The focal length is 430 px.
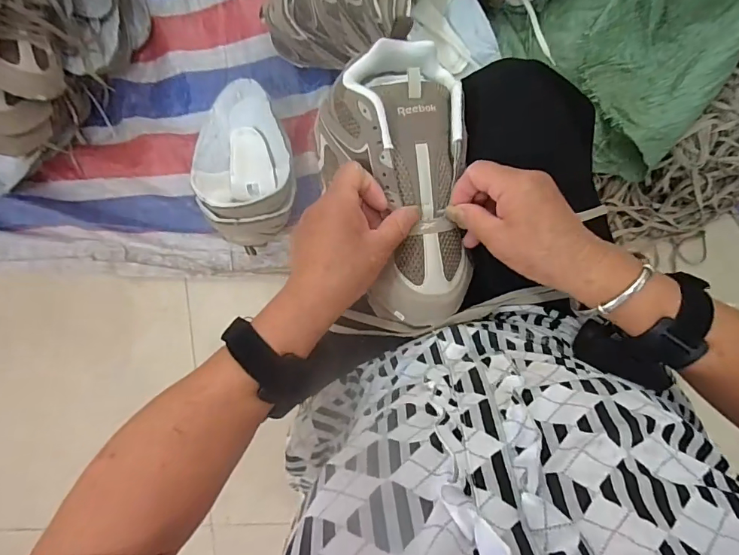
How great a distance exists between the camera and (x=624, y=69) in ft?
2.01

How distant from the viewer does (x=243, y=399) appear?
0.29m

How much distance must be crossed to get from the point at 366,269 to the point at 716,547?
238 mm

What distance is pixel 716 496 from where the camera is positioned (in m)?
0.21

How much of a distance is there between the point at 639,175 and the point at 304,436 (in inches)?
23.94

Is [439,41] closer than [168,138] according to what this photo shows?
Yes

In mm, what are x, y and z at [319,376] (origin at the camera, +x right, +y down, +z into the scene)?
(-43, 87, 402)

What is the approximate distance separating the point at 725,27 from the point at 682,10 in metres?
0.06

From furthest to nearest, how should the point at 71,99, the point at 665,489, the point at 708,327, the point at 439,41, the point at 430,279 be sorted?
the point at 71,99
the point at 439,41
the point at 430,279
the point at 708,327
the point at 665,489

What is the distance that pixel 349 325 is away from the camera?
1.335ft

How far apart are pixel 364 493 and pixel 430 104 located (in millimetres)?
283

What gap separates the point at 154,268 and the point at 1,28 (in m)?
0.43

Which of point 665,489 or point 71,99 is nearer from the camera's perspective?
point 665,489

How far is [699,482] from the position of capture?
0.21 m

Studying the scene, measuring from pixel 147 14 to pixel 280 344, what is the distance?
0.80 metres

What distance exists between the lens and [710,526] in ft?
0.65

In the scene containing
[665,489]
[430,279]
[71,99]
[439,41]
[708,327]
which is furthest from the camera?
[71,99]

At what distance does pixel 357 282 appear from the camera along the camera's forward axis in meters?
0.32

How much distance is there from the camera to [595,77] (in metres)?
0.62

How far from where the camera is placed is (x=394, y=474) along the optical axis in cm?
24.2

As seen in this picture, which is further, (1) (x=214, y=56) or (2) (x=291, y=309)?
(1) (x=214, y=56)

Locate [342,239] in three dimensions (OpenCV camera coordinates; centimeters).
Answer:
(-1.9, -2.9, 31.5)

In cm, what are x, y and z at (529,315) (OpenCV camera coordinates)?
(14.2, 3.2, 37.6)
